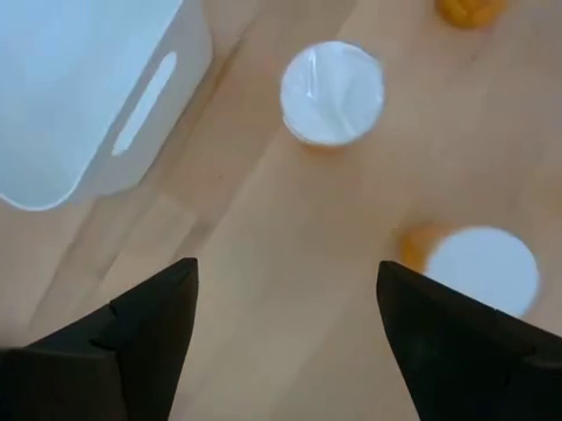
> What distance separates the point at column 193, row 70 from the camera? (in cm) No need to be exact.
21cm.
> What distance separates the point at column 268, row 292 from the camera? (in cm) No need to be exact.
24cm.
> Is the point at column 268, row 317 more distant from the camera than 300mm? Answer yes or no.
No.
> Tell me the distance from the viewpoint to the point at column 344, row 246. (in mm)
234mm.
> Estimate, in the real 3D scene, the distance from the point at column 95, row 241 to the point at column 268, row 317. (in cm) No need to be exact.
12cm.
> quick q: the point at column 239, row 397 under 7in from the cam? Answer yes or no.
No.
